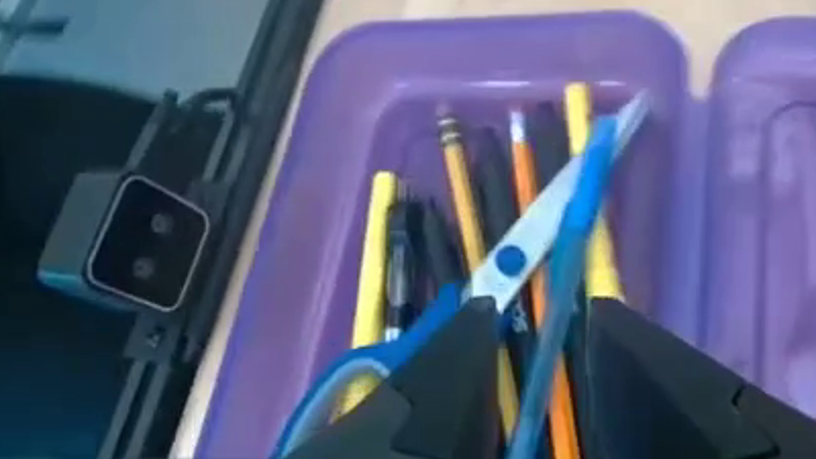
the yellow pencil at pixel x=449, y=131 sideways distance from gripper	1 inch to the left
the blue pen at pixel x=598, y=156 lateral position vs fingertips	1 inch to the right
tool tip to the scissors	4 inches
